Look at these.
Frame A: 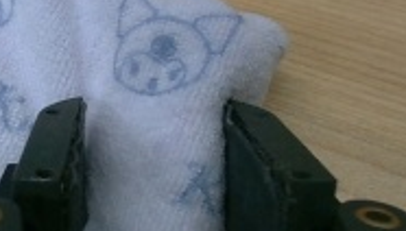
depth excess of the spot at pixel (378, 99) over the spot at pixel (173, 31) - 4.1 cm
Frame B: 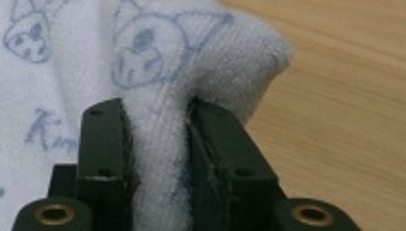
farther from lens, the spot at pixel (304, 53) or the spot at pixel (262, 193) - The spot at pixel (304, 53)
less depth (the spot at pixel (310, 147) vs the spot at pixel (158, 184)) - The spot at pixel (158, 184)
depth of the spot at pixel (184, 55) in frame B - 8.7 cm
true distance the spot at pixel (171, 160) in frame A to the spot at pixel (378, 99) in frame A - 6.8 cm
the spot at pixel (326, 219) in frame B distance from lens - 7.2 cm
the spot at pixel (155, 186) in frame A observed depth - 7.6 cm
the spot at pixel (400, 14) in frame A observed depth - 13.7 cm
